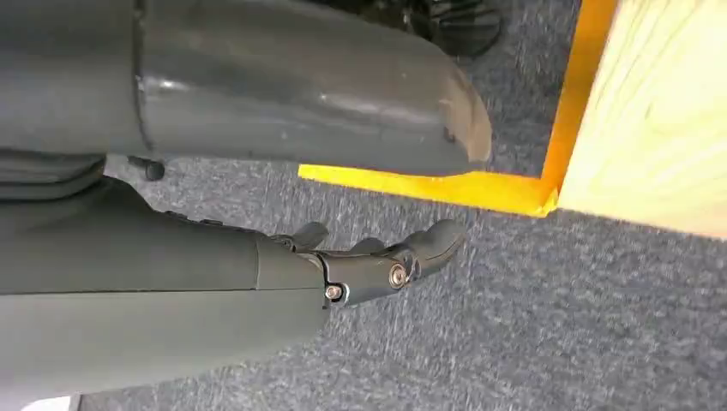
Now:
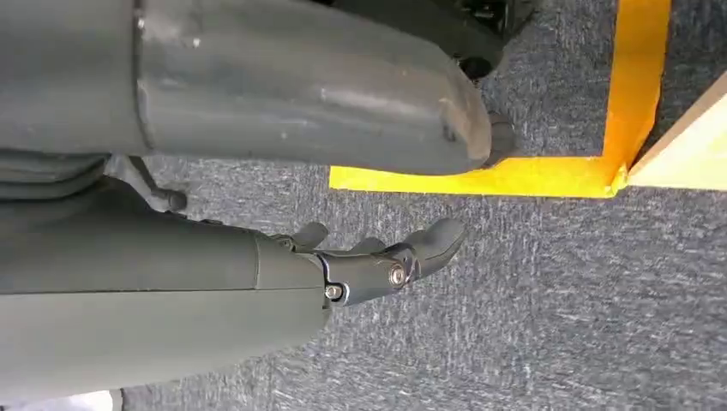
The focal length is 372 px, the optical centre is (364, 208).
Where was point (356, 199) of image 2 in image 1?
[321, 190]
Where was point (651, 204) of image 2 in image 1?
[575, 227]
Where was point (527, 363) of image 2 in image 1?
[453, 355]
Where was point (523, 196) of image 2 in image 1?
[469, 206]
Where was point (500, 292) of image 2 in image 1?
[438, 290]
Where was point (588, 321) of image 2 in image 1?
[509, 324]
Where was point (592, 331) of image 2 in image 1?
[511, 333]
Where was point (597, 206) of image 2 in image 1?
[529, 223]
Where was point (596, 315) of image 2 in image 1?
[516, 320]
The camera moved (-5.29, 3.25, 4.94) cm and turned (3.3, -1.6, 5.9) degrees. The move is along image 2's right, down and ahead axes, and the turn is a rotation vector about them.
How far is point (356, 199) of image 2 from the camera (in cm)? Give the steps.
In image 1: (321, 190)
Lens distortion: small
With the camera's turn undone = (321, 190) rotated by (-3.3, 1.6, -5.9) degrees = (331, 215)
Parallax in x = 331 − 356 = -25 px
Pixels from centre = 331 − 364 = -33 px
Depth = (focal length × move right − pixels from centre × move ahead) ÷ parallax = (372 × (-5.29) − (-33) × 4.94) ÷ (-25) = (-1967.88 − (-163.02)) ÷ (-25) = -1804.86 ÷ (-25) = 72.2 cm
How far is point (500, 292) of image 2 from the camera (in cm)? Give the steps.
In image 1: (438, 290)
Lens distortion: small
With the camera's turn undone = (438, 290) rotated by (-3.3, 1.6, -5.9) degrees = (459, 305)
Parallax in x = 459 − 500 = -41 px
Pixels from centre = 459 − 364 = 95 px
Depth = (focal length × move right − pixels from centre × move ahead) ÷ parallax = (372 × (-5.29) − 95 × 4.94) ÷ (-41) = (-1967.88 − 469.3) ÷ (-41) = -2437.18 ÷ (-41) = 59.4 cm
